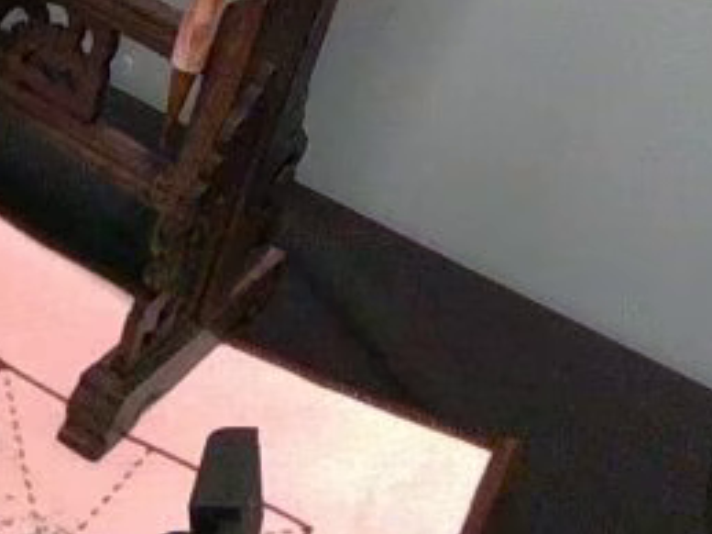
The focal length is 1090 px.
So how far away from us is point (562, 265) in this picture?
~429 millimeters
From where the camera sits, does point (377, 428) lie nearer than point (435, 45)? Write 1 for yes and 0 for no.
1
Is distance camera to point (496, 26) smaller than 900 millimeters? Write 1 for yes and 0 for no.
1
